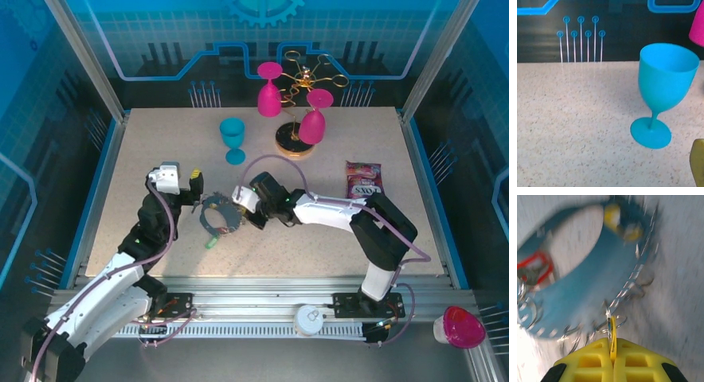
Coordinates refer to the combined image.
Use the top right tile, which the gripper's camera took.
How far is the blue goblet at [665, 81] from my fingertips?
23.5 centimetres
